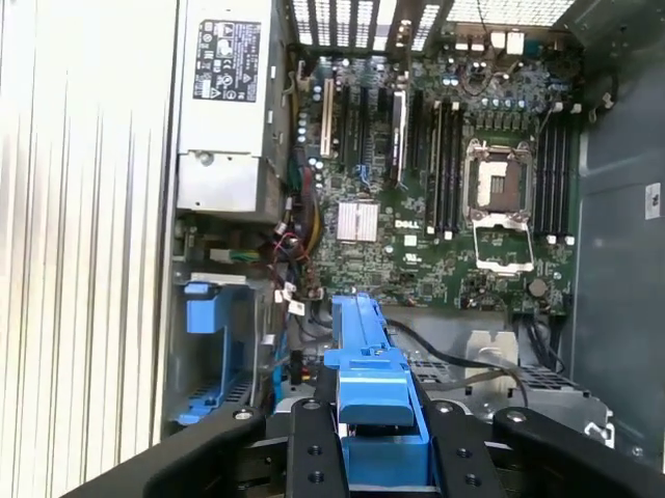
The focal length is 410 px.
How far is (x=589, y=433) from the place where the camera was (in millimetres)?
364

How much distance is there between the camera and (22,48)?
0.49m

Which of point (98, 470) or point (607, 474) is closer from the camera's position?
point (607, 474)

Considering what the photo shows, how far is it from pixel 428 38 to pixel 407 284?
10.46 inches

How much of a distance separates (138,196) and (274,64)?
25.0 centimetres

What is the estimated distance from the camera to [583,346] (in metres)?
0.44

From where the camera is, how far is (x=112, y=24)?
48.8 centimetres

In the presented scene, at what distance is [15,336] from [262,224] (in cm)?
34.6

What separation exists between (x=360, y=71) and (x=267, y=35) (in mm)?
172

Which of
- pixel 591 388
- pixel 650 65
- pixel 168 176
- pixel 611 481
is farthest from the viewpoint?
pixel 591 388

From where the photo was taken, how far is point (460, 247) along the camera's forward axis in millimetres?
462

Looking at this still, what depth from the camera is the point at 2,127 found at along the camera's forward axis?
1.624 ft

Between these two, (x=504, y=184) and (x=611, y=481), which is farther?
(x=504, y=184)

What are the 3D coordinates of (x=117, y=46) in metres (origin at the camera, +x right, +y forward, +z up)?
(-0.263, 0.488, 0.250)

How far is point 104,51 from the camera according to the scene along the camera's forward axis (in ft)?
1.60

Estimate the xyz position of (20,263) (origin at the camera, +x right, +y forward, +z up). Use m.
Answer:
(-0.387, 0.496, -0.014)

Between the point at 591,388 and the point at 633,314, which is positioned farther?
the point at 591,388

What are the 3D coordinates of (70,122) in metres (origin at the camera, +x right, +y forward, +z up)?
(-0.323, 0.492, 0.157)

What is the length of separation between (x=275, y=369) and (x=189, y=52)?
27.9 centimetres

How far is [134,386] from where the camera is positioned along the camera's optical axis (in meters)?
0.49

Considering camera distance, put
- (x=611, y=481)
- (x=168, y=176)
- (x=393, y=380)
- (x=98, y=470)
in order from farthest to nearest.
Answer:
1. (x=98, y=470)
2. (x=168, y=176)
3. (x=393, y=380)
4. (x=611, y=481)

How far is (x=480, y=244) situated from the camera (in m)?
0.46

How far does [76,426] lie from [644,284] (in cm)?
62.4
